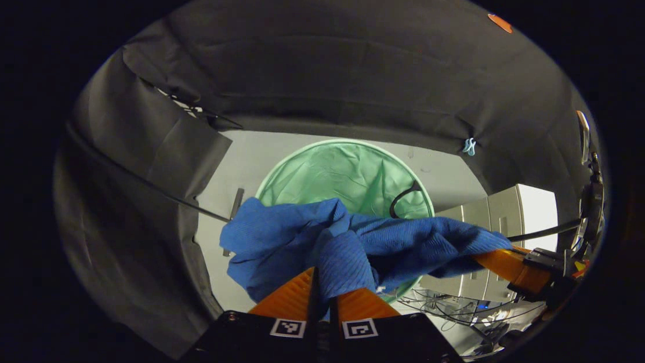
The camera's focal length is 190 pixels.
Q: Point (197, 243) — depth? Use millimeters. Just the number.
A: 611
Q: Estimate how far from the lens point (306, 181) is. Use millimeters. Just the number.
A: 464
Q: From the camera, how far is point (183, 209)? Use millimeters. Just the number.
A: 647
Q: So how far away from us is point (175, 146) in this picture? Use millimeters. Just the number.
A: 555
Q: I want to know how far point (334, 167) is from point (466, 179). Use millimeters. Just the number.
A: 920
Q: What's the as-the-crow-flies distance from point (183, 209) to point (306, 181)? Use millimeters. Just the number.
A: 622
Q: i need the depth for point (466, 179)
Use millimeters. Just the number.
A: 868
